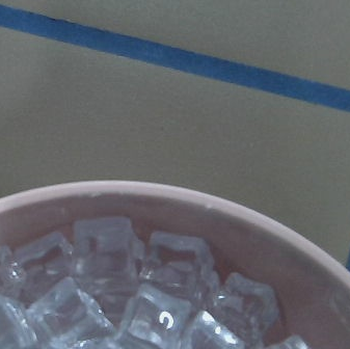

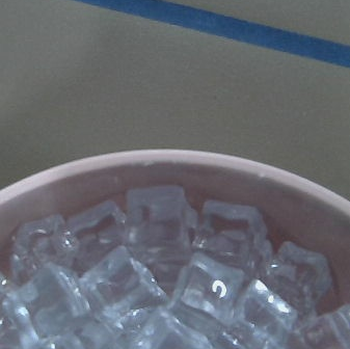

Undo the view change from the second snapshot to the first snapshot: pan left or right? left
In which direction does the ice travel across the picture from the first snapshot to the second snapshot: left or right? right
